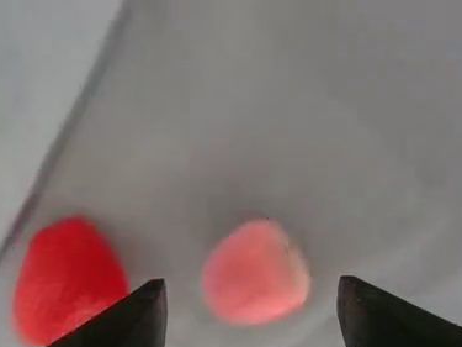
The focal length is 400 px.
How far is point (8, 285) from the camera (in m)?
0.161
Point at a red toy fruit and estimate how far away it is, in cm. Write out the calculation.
Pixel: (70, 278)
Edge pixels: (14, 304), (110, 247)
Size in pixels = sqrt((110 - 14)**2 + (304 - 247)**2) = 112 px
Actual size ~ 3.6 cm
Depth = focal length * actual size / size in pixels = 400 * 3.6 / 112 = 12.9 cm
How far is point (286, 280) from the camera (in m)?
0.123
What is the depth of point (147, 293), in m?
0.095
